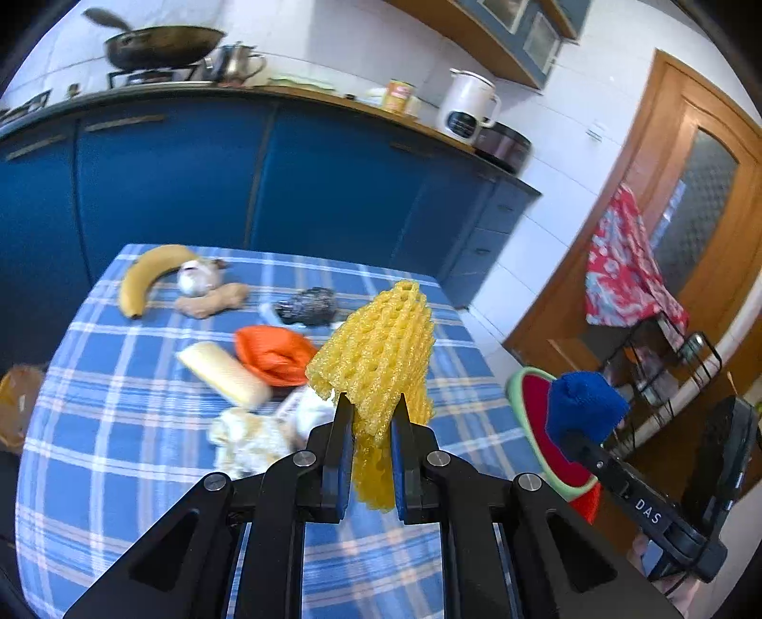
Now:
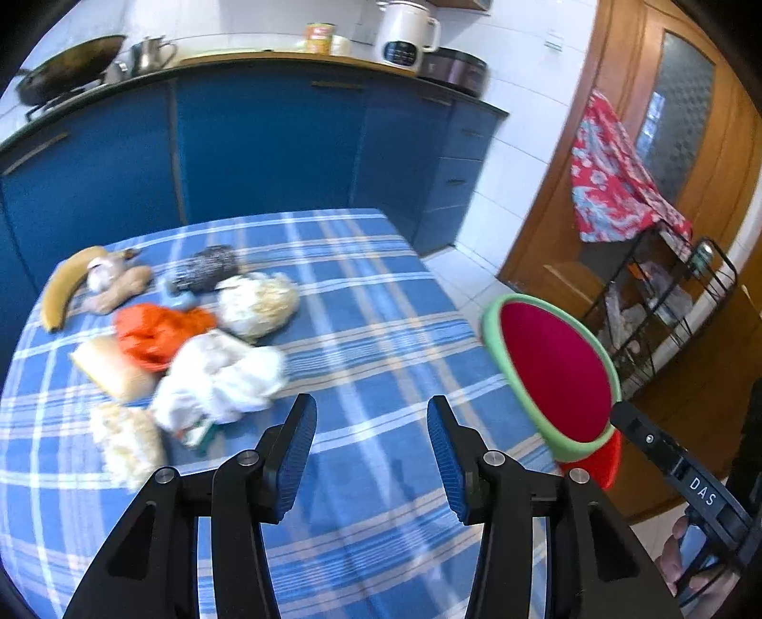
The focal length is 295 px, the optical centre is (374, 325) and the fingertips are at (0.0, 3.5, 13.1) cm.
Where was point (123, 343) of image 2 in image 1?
[262, 357]
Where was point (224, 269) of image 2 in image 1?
[328, 310]
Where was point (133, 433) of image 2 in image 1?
[278, 439]
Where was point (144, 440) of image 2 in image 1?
[285, 445]
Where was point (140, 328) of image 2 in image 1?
[283, 348]
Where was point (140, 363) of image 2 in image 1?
[264, 377]
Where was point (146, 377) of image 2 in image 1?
[266, 390]
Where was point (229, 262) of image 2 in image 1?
[333, 306]
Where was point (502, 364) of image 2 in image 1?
[522, 421]
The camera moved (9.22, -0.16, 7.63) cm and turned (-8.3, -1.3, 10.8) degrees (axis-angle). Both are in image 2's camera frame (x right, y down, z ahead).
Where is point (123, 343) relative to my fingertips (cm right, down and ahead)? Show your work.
Match in image 1: (262, 357)
Lens distortion: too large to triangulate
Depth ~ 14.8 cm
Right of the camera ~ -17.3 cm
Down from the camera ~ 1.2 cm
Offset = (right, down, depth) - fingertips = (-17.3, 1.2, 14.8) - (0.0, 3.5, 13.1) = (-17.3, -2.3, 1.7) cm
Is that point where the fingertips would close? no
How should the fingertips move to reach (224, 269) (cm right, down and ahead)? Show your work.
Match in image 1: (328, 310)
Lens distortion: too large to triangulate
Depth ~ 25.3 cm
Right of the camera ~ -14.3 cm
Down from the camera ~ -5.4 cm
Offset = (right, down, depth) - fingertips = (-14.3, -5.4, 25.3) - (0.0, 3.5, 13.1) = (-14.3, -8.9, 12.2) cm
Is that point where the fingertips would close? no
